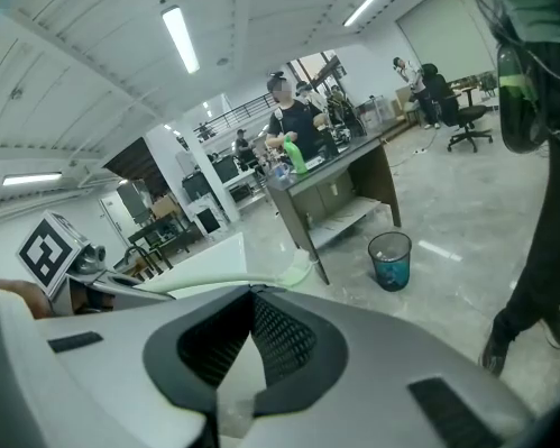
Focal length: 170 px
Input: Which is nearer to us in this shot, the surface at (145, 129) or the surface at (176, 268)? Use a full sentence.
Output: Comparing how far the surface at (145, 129) and the surface at (176, 268) are from the camera, the nearer is the surface at (176, 268).
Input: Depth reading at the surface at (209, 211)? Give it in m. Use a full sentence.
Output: The z-distance from the camera to the surface at (209, 211) is 2.73m.
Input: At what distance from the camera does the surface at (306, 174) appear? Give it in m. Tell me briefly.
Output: The surface at (306, 174) sits 0.89m from the camera.
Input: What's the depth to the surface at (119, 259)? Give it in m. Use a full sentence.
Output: The z-distance from the camera to the surface at (119, 259) is 3.41m.
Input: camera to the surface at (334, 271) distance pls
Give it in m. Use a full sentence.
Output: From the viewpoint of this photo, the surface at (334, 271) is 1.23m away.
